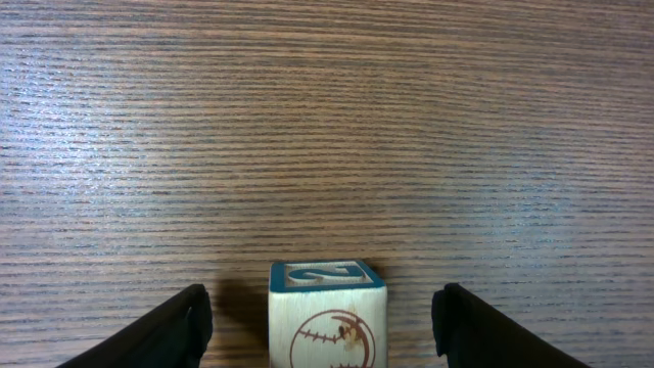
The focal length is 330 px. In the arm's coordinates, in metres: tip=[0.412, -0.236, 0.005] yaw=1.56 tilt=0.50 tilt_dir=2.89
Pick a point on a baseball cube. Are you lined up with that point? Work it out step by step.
Baseball cube: pixel (328, 294)
Where the gripper would land: (324, 302)
Offset right in the image ≈ -0.001 m
Offset up in the image ≈ 0.007 m
Image right, in the arm's axes = (cos(yaw), sin(yaw)) = (cos(1.56), sin(1.56)) = (0.011, 1.000)
Image up, in the arm's axes = (-sin(yaw), cos(yaw)) = (-1.000, 0.011)
Move = offset right × image right + offset up × image up = -0.001 × (0.011, 1.000) + 0.007 × (-1.000, 0.011) = (-0.007, -0.001) m
Goal = tip + move = (0.412, -0.236) + (-0.007, -0.001) = (0.405, -0.237) m
Length of the move = √((-0.007)² + (-0.001)²) = 0.007 m
Lined up (within 0.02 m)? 0.007 < 0.02, so yes
